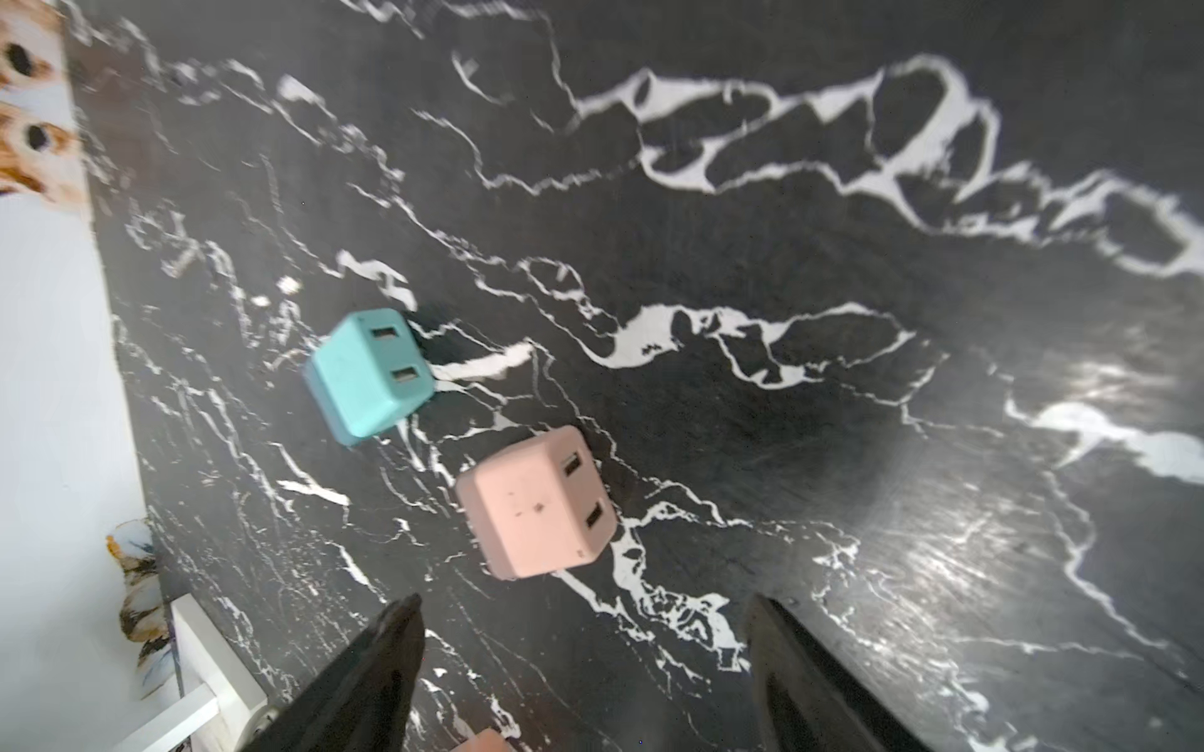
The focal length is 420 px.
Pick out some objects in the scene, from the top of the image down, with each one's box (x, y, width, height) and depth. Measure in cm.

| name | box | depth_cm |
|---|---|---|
| turquoise cube | [304, 309, 131, 137] | 16.8 |
| pink cube | [455, 426, 162, 153] | 13.9 |

